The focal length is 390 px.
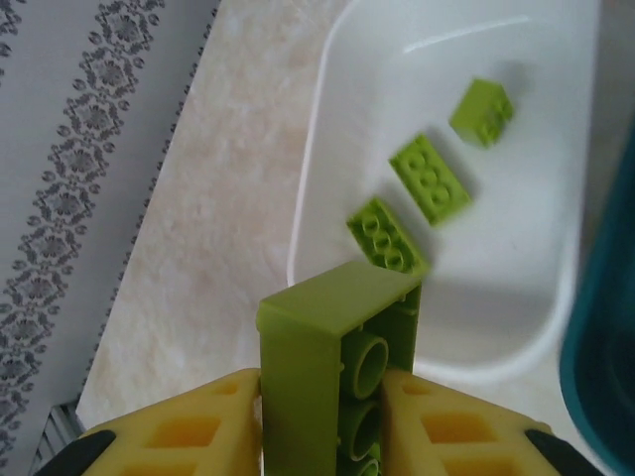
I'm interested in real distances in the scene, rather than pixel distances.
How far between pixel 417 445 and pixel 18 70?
21.92 inches

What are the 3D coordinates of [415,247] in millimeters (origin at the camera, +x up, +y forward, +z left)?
(-3, 262, -65)

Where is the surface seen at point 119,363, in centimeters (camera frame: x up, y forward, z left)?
(-15.3, 49.0, 25.1)

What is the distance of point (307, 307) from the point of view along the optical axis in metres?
0.078

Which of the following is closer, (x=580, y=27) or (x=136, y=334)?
(x=580, y=27)

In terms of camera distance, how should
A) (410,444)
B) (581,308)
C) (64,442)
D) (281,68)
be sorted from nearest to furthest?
(410,444) < (581,308) < (281,68) < (64,442)

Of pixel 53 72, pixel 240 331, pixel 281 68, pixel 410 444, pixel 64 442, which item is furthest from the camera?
pixel 64 442

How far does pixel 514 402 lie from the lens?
0.749 ft

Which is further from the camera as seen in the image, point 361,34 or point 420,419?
point 361,34

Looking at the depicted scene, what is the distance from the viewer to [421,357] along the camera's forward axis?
20.2 centimetres

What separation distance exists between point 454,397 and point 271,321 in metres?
0.038

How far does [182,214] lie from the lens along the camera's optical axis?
0.464 m

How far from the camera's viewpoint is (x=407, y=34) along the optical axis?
29.0cm

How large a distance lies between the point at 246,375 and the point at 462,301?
0.201 metres

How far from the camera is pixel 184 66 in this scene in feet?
1.843

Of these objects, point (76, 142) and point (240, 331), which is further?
point (76, 142)

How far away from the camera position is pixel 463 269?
10.10 inches

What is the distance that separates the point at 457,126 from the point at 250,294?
0.768 feet

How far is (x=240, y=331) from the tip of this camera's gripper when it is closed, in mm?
293

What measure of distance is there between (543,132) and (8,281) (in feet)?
1.954

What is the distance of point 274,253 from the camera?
364 millimetres

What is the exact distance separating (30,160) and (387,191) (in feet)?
1.431

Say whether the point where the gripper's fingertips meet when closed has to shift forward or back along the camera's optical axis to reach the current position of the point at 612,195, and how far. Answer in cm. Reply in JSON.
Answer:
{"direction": "forward", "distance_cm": 6.9}

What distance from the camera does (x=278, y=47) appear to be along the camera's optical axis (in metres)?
0.412

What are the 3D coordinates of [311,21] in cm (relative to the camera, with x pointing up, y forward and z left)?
(22.2, 38.9, 0.7)

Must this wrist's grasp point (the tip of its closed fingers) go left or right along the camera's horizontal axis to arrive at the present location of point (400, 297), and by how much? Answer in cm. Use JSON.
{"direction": "right", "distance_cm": 1.8}

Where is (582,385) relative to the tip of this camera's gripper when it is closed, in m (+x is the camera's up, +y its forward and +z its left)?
(-0.027, 0.076, -0.115)
